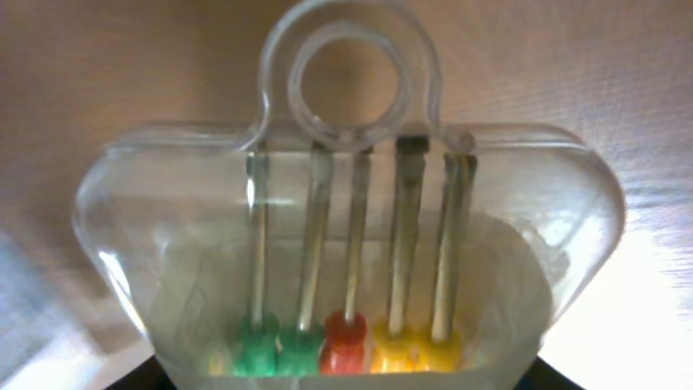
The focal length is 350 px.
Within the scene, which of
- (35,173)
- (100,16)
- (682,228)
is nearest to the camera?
(682,228)

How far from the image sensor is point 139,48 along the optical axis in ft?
0.564

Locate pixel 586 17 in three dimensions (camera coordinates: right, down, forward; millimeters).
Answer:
(87, -63, 124)

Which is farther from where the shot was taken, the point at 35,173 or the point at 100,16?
the point at 35,173

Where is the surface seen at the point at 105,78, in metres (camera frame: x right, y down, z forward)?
(-0.126, -0.061, 0.184)

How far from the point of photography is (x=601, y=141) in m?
0.141

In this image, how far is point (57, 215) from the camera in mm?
242

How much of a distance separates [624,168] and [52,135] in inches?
11.85

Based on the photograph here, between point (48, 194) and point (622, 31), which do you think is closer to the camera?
point (622, 31)

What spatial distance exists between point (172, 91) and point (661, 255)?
24.3cm

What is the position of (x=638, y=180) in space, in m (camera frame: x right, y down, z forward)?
(0.122, -0.006, 0.144)

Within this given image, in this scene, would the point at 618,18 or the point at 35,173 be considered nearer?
the point at 618,18

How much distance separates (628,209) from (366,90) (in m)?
0.124

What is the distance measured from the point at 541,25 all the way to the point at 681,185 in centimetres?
8.7

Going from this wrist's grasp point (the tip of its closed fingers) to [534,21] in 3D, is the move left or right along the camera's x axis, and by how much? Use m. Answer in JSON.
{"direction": "right", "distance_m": 0.071}

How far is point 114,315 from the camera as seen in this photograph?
0.917 ft

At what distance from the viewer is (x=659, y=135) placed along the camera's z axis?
0.443ft

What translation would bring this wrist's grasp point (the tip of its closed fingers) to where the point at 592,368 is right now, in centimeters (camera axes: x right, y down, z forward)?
(13.7, 6.1, 9.6)

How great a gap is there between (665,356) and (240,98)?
249 mm

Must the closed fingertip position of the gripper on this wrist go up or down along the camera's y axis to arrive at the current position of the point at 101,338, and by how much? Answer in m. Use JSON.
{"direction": "down", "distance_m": 0.090}

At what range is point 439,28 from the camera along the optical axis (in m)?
0.137

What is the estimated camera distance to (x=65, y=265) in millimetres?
266

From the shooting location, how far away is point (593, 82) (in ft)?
0.435

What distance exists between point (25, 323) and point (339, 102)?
1.198 ft

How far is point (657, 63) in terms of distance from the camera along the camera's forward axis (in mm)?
125

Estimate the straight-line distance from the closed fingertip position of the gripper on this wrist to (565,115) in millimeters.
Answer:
120

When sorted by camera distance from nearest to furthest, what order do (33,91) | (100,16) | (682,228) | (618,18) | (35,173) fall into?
(618,18) < (682,228) < (100,16) < (33,91) < (35,173)
